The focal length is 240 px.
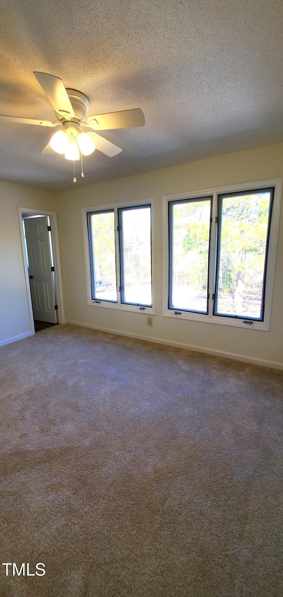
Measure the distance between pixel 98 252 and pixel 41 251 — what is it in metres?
1.30

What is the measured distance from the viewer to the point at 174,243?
3.31 m

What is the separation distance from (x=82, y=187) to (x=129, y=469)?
156 inches

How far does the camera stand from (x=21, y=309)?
4016mm

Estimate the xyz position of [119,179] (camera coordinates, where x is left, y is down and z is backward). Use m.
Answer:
(0.33, -1.77, -3.57)

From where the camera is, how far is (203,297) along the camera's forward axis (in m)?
3.23

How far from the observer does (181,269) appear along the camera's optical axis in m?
3.33

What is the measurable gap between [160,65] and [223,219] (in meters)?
1.80

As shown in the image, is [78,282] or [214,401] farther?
[78,282]

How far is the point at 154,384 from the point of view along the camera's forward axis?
257 centimetres

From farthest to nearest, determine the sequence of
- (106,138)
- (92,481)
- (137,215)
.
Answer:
1. (137,215)
2. (106,138)
3. (92,481)

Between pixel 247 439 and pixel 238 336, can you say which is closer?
pixel 247 439

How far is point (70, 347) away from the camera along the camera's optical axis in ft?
11.8

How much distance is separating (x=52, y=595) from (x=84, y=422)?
103 cm

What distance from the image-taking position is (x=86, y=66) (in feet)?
4.58

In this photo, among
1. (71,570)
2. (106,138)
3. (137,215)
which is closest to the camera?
(71,570)

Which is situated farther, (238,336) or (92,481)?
(238,336)

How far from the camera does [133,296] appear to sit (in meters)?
3.85

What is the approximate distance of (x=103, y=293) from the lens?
13.8 ft

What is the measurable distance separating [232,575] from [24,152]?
354cm

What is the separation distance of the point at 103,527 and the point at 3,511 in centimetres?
57

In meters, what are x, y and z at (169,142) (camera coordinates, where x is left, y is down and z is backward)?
(-0.28, -1.55, -2.39)

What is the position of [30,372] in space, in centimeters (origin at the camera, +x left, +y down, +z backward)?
(134, 89, -289)
